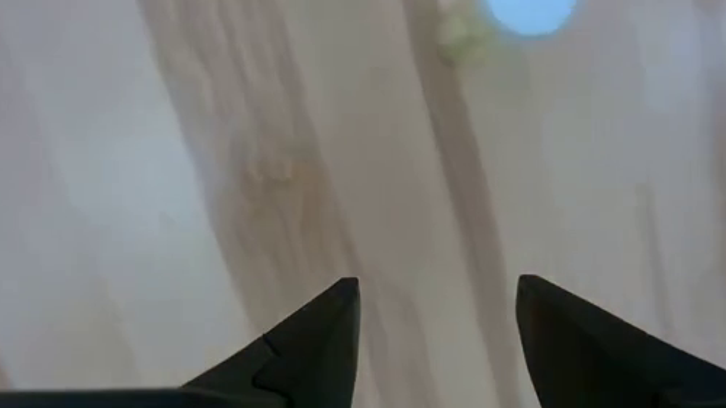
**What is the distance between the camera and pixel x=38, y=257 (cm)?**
Pixel x=38, y=257 sits about 17.9 cm away.

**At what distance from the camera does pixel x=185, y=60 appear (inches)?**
Approximately 6.9 in.

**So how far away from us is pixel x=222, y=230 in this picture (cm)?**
That's 18.4 cm.

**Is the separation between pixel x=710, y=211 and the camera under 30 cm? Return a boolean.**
true

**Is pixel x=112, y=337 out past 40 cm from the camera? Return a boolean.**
false

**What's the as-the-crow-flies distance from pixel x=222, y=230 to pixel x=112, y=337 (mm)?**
Around 59 mm, point to point.

